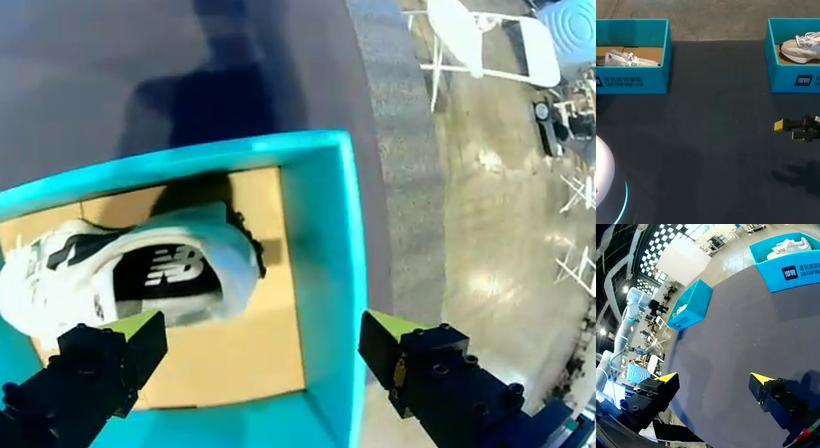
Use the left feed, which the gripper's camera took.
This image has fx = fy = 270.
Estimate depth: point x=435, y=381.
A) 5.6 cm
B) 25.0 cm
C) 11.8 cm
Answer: A
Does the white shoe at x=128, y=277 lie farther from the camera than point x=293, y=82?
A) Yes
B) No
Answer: B
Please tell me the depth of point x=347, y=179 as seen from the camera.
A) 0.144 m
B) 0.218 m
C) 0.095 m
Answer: A
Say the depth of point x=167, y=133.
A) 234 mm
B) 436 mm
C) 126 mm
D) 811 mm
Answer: A
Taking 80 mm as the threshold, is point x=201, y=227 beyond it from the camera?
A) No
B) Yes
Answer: B
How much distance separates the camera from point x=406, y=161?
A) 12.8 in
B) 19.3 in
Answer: A
